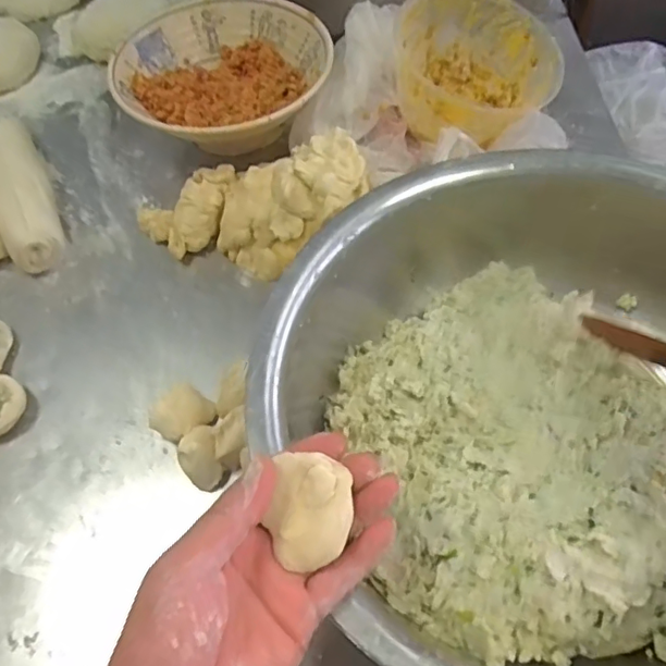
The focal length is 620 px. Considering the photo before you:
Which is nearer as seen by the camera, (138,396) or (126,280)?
(138,396)

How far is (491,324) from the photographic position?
45.6cm

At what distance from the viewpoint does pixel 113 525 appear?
1.527 feet

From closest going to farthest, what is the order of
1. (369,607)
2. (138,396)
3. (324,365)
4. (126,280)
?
(369,607) < (324,365) < (138,396) < (126,280)

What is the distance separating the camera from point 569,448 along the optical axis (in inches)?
15.24

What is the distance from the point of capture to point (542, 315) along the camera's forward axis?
448 millimetres

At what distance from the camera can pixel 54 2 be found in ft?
2.514

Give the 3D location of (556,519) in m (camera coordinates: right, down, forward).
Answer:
(0.132, 0.110, 0.364)

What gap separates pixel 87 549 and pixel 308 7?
565mm

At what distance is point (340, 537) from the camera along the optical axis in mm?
299

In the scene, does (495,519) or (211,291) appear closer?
(495,519)

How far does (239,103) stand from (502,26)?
10.58 inches

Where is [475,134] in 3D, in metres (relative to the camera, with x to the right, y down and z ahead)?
(0.131, -0.184, 0.571)

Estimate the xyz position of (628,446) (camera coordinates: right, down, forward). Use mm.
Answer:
(184, 71, 385)

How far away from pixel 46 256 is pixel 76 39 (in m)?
0.327

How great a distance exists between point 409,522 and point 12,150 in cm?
51.2

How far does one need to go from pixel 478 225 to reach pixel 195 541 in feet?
1.227

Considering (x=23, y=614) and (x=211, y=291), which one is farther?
(x=211, y=291)

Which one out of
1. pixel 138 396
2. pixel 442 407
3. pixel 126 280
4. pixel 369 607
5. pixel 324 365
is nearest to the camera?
pixel 369 607

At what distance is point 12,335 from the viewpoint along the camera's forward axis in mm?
541

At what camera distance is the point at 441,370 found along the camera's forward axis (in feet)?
1.435

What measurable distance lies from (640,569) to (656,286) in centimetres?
24.2

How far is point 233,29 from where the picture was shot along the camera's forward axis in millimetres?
647
